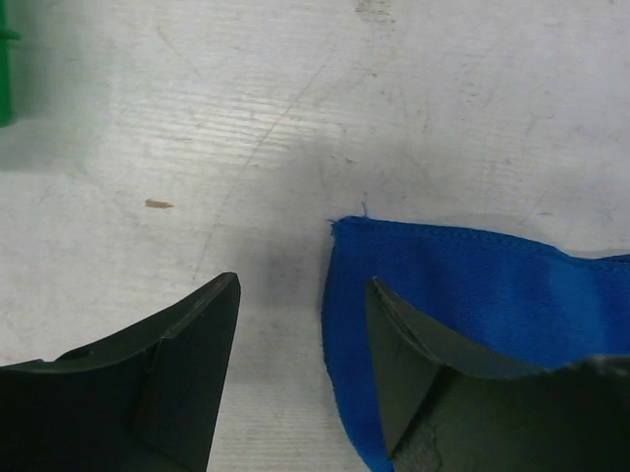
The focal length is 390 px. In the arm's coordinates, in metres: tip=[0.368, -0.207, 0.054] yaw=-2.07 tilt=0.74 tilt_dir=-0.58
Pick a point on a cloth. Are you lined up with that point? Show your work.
Cloth: at (545, 307)
Going straight down, the gripper lands at: (298, 263)
Offset right in the picture ≈ 0.125 m
Offset up in the picture ≈ -0.023 m
Picture right, in the arm's axes = (cos(yaw), sin(yaw)) = (cos(-2.07), sin(-2.07)) = (-0.479, -0.878)
Picture up, in the arm's axes = (-sin(yaw), cos(yaw)) = (0.878, -0.479)
Move = offset right × picture right + offset up × picture up = 0.125 × (-0.479, -0.878) + (-0.023) × (0.878, -0.479) = (-0.080, -0.099) m
Goal = tip + move = (0.368, -0.207) + (-0.080, -0.099) = (0.288, -0.306) m
Length of the move = √((-0.080)² + (-0.099)²) = 0.127 m
Lined up (within 0.02 m)? 0.127 ≥ 0.02, so no
